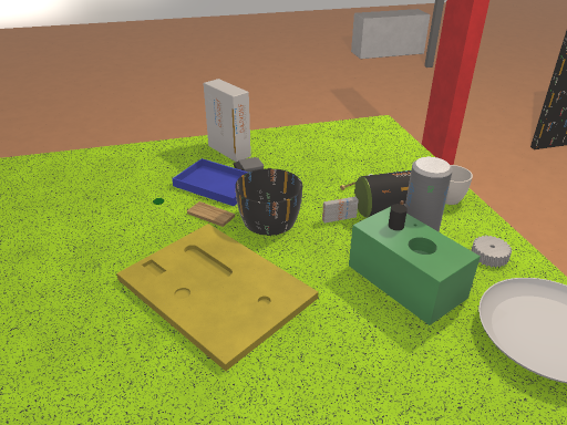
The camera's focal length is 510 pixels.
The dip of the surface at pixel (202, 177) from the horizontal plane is 0°.
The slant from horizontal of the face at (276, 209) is 88°.
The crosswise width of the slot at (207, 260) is 2 cm.
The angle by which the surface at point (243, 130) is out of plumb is 0°.
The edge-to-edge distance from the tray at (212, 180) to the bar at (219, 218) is 2 cm.
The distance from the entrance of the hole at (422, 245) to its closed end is 2 cm.
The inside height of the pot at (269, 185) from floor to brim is 6 cm.
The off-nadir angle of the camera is 56°.
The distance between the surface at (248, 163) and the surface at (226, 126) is 8 cm.
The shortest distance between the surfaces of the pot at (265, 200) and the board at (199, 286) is 4 cm.
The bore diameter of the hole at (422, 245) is 4 cm.
